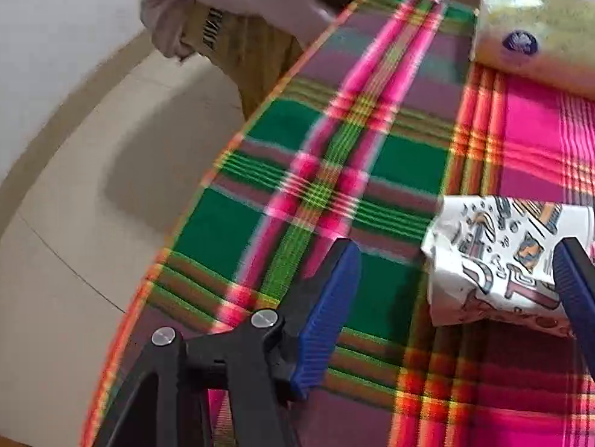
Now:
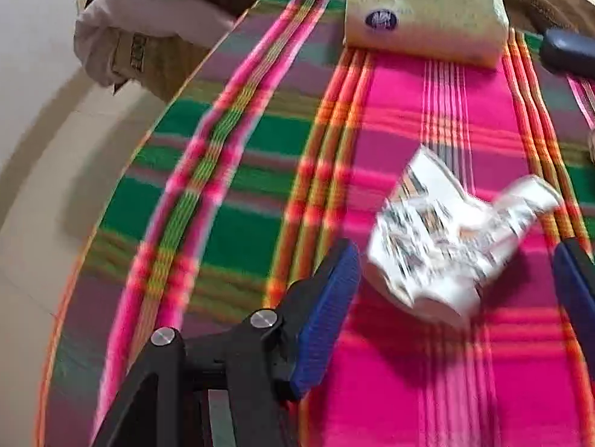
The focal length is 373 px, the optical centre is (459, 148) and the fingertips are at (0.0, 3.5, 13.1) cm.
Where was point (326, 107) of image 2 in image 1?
[461, 135]
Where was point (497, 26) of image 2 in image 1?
out of view
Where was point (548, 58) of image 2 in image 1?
out of view
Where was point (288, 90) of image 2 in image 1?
[414, 108]
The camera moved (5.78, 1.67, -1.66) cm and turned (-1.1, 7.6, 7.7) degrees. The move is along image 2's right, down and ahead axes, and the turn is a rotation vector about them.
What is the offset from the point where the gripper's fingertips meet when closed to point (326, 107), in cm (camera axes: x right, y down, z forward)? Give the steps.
In image 1: (461, 135)
Lens distortion: too large to triangulate
Depth by eye ≈ 22.9 cm
Right of the camera ≈ -8.6 cm
Down from the camera ≈ -2.6 cm
Offset = (right, down, depth) - fingertips = (-8.6, -2.6, 22.9) - (0.0, 3.5, 13.1) = (-8.6, -6.1, 9.8) cm
Would closing now pinch that exact spot? no
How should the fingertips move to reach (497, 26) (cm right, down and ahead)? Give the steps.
In image 1: out of view, so can't triangulate
Depth by eye ≈ 28.2 cm
Right of the camera ≈ 3.0 cm
Down from the camera ≈ -9.6 cm
Offset = (right, down, depth) - fingertips = (3.0, -9.6, 28.2) - (0.0, 3.5, 13.1) = (3.0, -13.1, 15.1) cm
Would closing now pinch that exact spot? no
